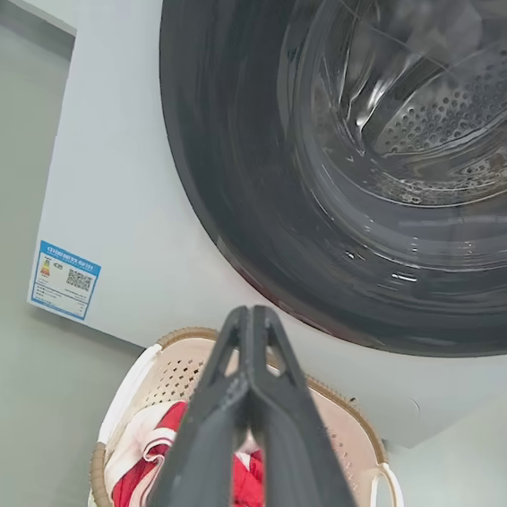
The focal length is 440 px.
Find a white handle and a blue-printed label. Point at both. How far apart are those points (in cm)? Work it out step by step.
White handle: at (382, 467), depth ≈ 48.9 cm
Blue-printed label: at (60, 289), depth ≈ 52.3 cm
Difference in the image plane ≈ 42.6 cm
Depth difference = 52.3 − 48.9 = 3.4 cm
Total distance = √(difference in the image plane² + depth difference²) = √(42.6² + 3.4²) = 42.7 cm
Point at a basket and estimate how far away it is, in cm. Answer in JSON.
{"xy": [184, 355], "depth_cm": 49.9}
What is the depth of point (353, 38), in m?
0.320
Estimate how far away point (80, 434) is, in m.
0.520
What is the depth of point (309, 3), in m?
0.290
